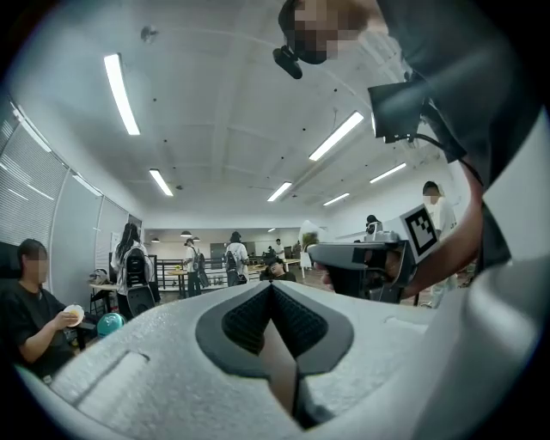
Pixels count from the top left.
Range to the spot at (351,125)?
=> 1599 millimetres
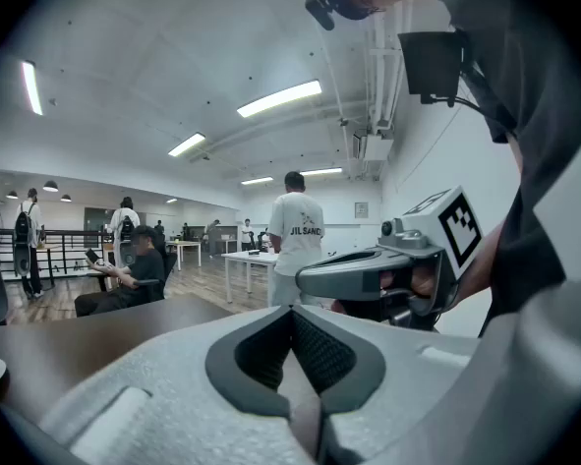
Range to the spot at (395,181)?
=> 3174 millimetres
